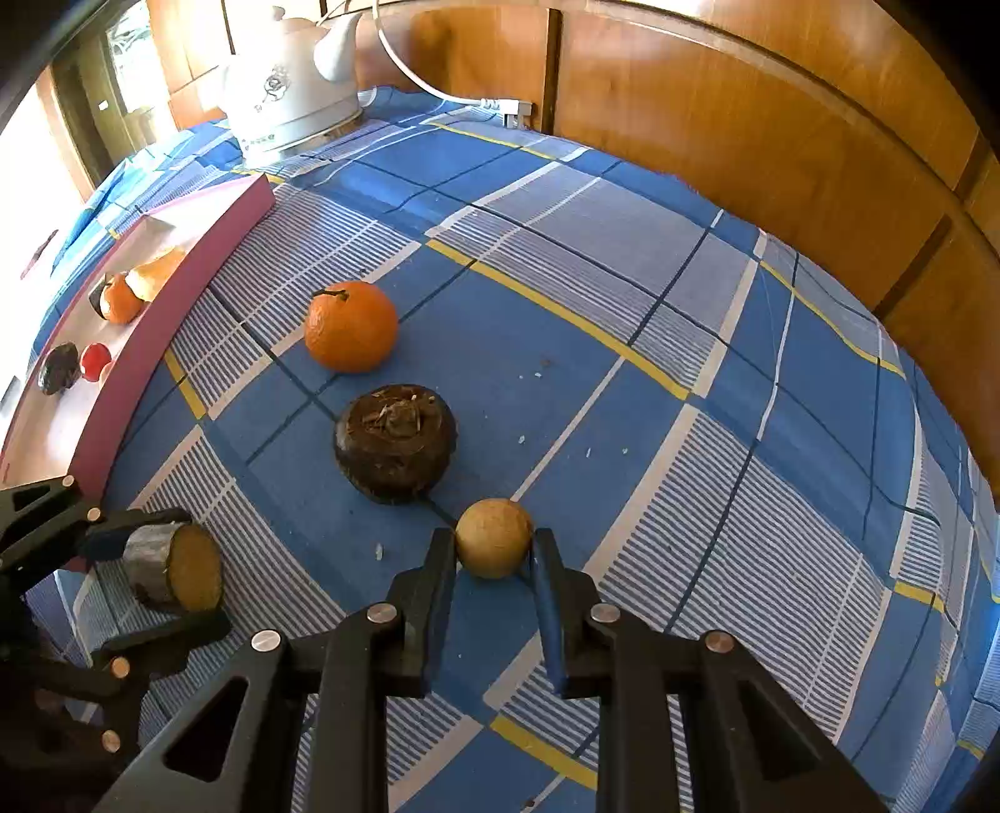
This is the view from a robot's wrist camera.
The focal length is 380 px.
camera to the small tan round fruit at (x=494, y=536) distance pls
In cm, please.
11.3
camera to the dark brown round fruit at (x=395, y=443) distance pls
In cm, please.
12.7
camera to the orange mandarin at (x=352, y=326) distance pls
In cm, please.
14.2
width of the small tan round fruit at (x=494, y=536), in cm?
2.4
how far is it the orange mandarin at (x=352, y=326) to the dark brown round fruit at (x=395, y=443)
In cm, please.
5.4
